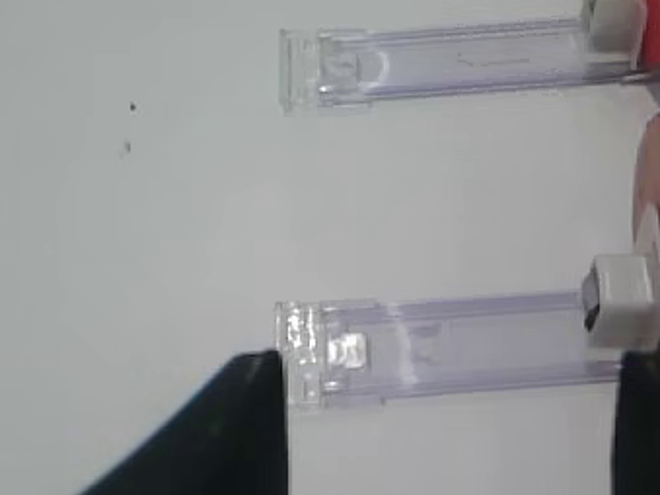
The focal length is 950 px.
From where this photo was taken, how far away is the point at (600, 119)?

0.369 meters.

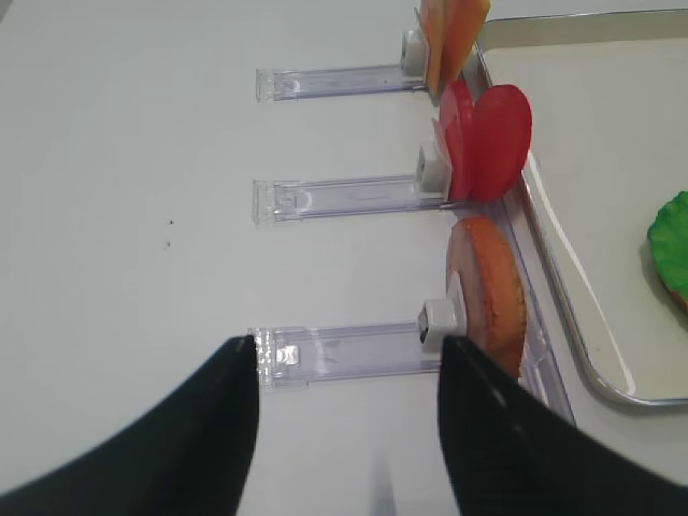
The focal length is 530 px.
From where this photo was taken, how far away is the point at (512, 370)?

0.251 meters.

